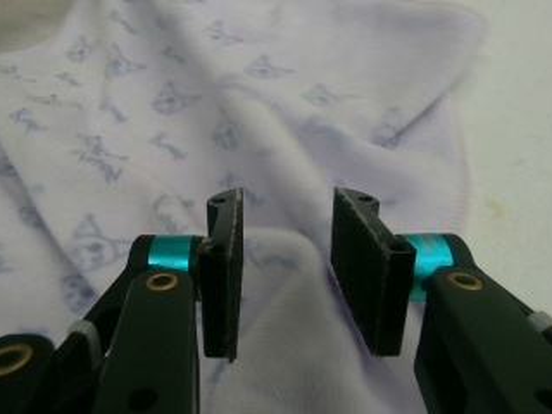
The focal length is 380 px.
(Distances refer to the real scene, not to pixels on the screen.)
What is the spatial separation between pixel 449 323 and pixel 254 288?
3.21 inches

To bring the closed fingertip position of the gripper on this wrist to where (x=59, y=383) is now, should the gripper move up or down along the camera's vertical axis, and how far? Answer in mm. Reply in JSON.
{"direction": "down", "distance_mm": 18}

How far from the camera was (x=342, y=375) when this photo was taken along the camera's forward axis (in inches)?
3.99

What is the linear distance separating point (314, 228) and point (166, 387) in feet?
0.359

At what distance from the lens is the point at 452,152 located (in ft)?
0.617

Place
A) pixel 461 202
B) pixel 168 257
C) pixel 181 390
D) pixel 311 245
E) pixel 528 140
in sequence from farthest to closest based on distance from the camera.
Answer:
1. pixel 528 140
2. pixel 461 202
3. pixel 311 245
4. pixel 168 257
5. pixel 181 390

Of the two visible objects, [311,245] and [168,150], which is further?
[168,150]

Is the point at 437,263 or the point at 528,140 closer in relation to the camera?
the point at 437,263

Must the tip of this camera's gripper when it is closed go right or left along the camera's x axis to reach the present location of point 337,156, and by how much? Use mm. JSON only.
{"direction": "right", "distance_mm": 28}

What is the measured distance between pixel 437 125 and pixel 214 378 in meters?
0.163

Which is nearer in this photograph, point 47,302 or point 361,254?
point 361,254

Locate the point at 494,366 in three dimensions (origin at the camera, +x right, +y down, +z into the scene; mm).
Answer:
(30, 22, 53)

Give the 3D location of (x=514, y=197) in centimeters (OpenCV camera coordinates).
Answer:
(10.7, -0.4, 17.5)

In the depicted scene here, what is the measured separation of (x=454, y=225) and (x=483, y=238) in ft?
0.047

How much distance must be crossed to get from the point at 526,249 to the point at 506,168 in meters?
0.045

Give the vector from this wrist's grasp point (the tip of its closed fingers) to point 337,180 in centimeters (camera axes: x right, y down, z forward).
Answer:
(2.7, -2.1, 6.3)

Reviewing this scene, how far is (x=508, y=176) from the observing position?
182 millimetres

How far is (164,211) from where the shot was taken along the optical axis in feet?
0.547

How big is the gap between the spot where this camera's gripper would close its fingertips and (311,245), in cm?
3.5

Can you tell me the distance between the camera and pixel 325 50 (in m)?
0.227

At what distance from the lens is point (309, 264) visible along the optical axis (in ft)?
0.439

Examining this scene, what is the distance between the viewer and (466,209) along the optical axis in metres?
0.169

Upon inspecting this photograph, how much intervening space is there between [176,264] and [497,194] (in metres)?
0.157

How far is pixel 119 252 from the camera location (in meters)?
0.154

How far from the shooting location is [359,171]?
17.7 centimetres

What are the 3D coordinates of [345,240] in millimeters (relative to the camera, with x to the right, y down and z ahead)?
(18, 9, 98)

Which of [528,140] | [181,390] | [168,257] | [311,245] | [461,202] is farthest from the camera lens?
[528,140]
